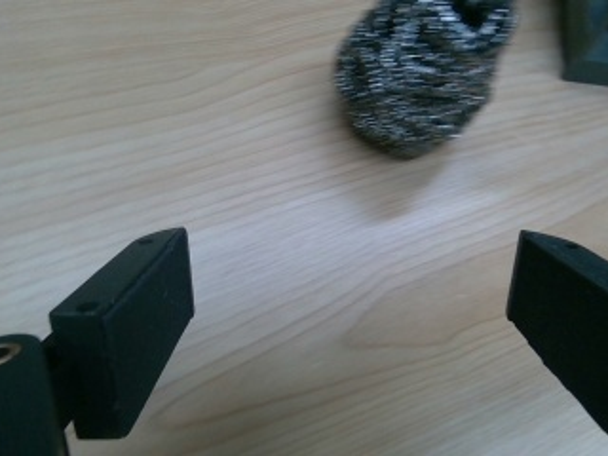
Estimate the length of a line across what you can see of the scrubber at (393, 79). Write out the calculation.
True size ≈ 5.5 cm
Edge pixels: (335, 79), (491, 79)
Apparent size = 491 − 335 = 156 px
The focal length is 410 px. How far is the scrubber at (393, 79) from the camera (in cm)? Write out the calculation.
Depth = focal length × true size / apparent size = 410 × 5.5 / 156 = 14.5 cm
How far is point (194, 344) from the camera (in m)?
0.13
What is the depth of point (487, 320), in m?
0.14
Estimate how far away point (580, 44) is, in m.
0.20
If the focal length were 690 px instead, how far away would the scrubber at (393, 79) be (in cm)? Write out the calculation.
Depth = focal length × true size / apparent size = 690 × 5.5 / 156 = 24.3 cm
